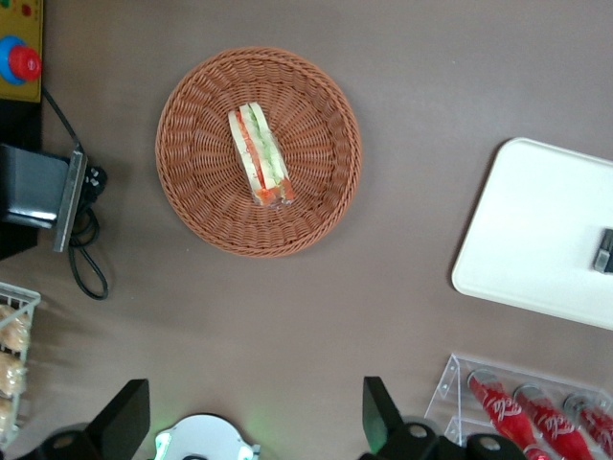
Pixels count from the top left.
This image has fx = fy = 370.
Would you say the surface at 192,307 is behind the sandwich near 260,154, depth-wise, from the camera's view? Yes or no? Yes.
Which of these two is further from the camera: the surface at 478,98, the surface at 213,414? The surface at 213,414.
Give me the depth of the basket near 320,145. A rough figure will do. 561 mm.
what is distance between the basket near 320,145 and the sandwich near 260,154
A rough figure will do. 116 mm.
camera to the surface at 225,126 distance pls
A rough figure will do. 553 mm.
